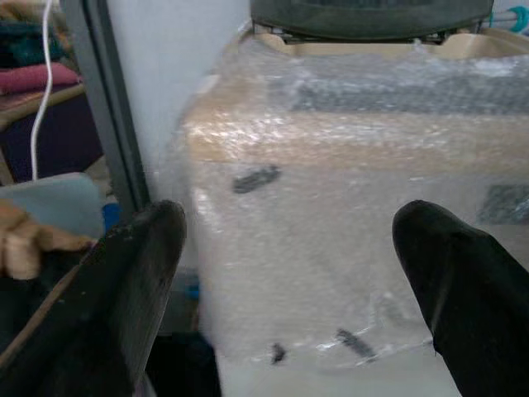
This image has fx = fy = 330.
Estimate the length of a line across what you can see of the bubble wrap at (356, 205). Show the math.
Real size ≈ 39.5 cm
Edges: (356, 55), (356, 365)
Size in pixels = 365 − 55 = 310 px
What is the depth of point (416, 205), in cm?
9.5
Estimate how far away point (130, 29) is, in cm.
78.6
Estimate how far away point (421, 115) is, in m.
0.334
